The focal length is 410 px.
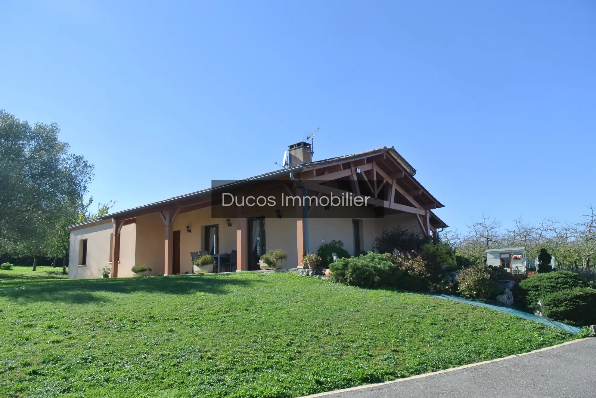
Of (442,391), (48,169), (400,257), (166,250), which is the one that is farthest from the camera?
(48,169)

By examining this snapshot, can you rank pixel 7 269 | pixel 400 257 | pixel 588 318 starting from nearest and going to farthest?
pixel 588 318, pixel 400 257, pixel 7 269

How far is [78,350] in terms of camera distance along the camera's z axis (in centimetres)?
525

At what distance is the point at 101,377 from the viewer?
461cm

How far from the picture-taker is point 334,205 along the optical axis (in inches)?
612

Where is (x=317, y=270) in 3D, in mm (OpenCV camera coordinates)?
(572, 2083, 11914)

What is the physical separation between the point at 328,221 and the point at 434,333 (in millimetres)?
8449

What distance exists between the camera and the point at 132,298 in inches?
321

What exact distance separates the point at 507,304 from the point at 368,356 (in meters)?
6.32

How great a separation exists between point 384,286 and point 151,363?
7192 millimetres

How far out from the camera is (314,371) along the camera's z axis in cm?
520

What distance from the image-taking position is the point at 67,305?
737 centimetres

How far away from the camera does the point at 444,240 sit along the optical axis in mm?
20297

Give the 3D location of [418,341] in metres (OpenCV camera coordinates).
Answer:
(1.99, 2.35, 6.78)

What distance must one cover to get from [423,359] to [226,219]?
458 inches

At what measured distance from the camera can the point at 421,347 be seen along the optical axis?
6520 mm

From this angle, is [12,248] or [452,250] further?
[12,248]

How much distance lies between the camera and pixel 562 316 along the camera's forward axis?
9.42 m

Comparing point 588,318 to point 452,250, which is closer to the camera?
point 588,318

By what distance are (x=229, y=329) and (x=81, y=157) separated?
20571mm

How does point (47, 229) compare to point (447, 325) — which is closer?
point (447, 325)

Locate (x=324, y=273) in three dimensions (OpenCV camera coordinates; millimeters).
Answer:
(772, 2127, 11773)

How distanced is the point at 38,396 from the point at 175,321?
2.64 m
